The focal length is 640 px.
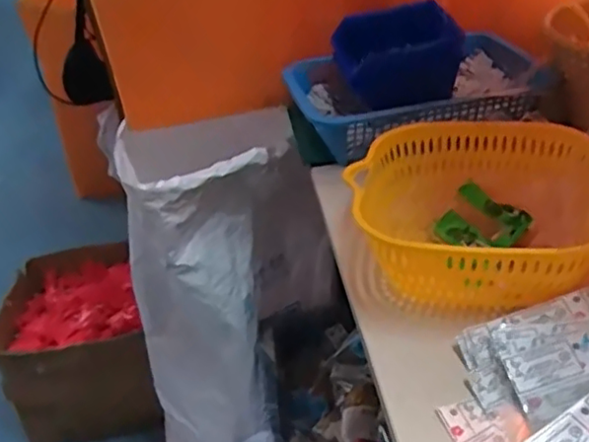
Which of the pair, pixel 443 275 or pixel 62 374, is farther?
pixel 62 374

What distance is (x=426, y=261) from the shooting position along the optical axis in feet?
1.471

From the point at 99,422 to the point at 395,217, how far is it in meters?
0.960

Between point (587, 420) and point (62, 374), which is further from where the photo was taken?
point (62, 374)

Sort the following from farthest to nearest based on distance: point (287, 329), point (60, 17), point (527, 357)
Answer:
1. point (60, 17)
2. point (287, 329)
3. point (527, 357)

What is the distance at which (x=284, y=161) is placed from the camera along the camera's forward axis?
0.872 metres

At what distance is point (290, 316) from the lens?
39.75 inches

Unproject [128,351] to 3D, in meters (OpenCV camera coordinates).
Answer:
(-0.302, 0.239, 1.178)

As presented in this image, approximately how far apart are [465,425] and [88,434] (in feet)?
3.566

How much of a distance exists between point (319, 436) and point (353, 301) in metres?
0.360

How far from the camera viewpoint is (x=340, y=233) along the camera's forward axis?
0.584 meters

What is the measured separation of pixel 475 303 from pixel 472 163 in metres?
0.161

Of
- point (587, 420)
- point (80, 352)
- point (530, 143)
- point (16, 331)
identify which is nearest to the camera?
point (587, 420)

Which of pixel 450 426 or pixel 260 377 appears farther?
pixel 260 377

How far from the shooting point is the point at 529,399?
399 mm

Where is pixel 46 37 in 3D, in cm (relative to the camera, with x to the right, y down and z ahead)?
(-58.3, -43.2, 152.7)

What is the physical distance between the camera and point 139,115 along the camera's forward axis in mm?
916

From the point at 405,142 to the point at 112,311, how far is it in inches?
33.02

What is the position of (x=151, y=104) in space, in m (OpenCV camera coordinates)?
(-0.203, -0.166, 0.915)

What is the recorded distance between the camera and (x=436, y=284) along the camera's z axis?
46.6 cm

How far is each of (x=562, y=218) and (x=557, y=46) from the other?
29.5cm

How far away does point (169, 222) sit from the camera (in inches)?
30.70

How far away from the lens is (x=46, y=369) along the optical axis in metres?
1.179
